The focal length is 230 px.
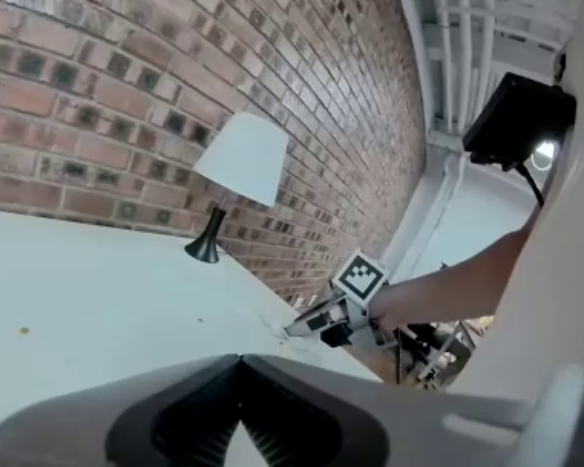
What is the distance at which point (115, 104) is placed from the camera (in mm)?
346

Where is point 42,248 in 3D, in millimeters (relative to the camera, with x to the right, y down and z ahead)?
(-393, 24, 235)

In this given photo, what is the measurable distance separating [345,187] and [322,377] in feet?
4.356

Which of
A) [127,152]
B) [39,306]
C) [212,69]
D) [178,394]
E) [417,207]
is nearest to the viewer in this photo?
[178,394]

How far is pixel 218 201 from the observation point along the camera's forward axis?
2.230 feet

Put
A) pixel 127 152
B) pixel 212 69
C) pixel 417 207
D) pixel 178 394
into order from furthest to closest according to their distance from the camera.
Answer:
pixel 417 207 > pixel 212 69 > pixel 127 152 > pixel 178 394

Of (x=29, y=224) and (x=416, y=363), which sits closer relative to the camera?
(x=29, y=224)

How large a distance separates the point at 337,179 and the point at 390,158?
795mm

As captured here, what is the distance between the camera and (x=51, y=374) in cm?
11.6

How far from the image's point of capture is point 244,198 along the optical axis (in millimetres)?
761

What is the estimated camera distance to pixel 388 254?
3069mm

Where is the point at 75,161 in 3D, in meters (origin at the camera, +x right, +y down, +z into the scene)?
(-0.424, -0.154, 0.326)

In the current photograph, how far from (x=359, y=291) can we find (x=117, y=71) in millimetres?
602

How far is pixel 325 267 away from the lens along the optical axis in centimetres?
168.2

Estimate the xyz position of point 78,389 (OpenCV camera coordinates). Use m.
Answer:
(-0.181, 0.145, 0.125)

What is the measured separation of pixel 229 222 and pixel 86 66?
23.19 inches

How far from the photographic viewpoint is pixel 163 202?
0.534m

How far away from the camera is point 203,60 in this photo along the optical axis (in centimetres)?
44.8

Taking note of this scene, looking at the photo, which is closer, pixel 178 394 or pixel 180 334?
pixel 178 394

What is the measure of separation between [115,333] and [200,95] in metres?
0.542

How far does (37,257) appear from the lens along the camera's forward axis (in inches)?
8.41

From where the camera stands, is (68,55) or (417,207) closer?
(68,55)

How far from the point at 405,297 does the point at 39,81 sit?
0.720 m
